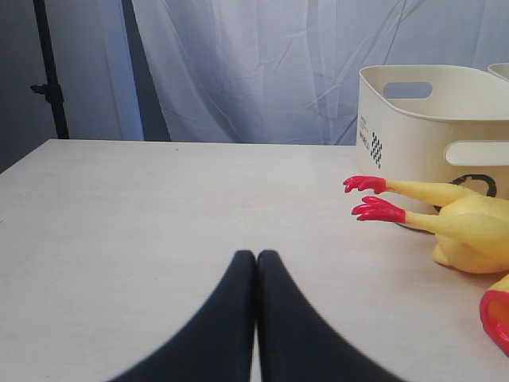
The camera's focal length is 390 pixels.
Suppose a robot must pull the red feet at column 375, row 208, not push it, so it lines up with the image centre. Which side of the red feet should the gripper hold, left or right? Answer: Left.
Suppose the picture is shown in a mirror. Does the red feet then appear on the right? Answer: No.
